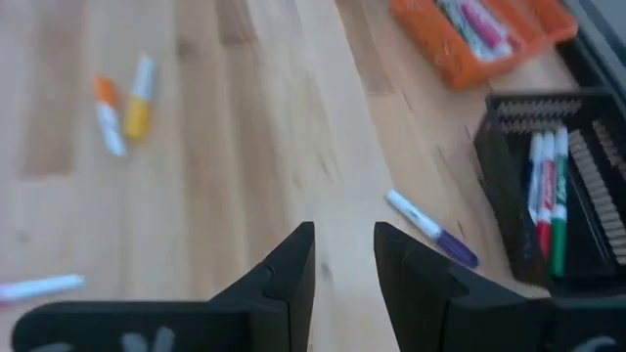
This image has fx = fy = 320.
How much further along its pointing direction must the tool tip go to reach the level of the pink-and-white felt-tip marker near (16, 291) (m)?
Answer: around 0.087 meters
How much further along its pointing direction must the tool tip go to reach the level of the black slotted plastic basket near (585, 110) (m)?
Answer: around 0.176 meters
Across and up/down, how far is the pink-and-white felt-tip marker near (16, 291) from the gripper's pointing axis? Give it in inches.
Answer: 8.9 inches left, 4.0 inches down
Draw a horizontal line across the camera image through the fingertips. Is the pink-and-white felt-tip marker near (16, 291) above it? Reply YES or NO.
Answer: NO
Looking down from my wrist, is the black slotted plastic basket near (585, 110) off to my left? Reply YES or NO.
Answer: NO
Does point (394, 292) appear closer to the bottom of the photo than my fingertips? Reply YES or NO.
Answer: YES
